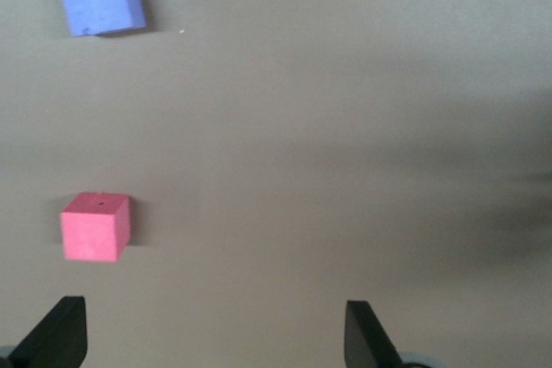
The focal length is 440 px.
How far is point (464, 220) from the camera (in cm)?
54.4
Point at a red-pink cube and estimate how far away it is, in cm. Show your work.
Position in the image: (95, 228)
Opposite edges: (61, 227), (130, 227)
Span in the image = 130 − 61 = 69 px
Actual span ≈ 7.9 cm
Depth = focal length × actual span ÷ span in the image = 440 × 7.9 ÷ 69 = 50.4 cm
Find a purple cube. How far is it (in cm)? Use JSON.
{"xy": [101, 0], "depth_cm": 41.8}
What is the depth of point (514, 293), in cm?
57.4
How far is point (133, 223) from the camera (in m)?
0.55
